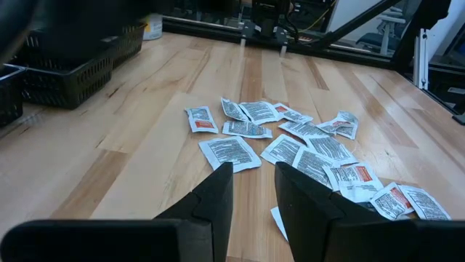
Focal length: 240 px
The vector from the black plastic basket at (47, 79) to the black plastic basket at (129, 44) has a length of 0.188 meters.
